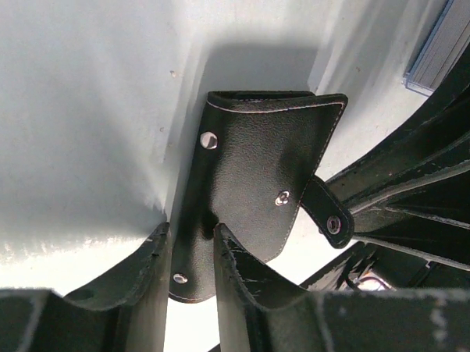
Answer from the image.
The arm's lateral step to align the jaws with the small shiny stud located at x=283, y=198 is 4.7 cm to the right.
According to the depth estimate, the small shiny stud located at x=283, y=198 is 17.3 cm from the camera.
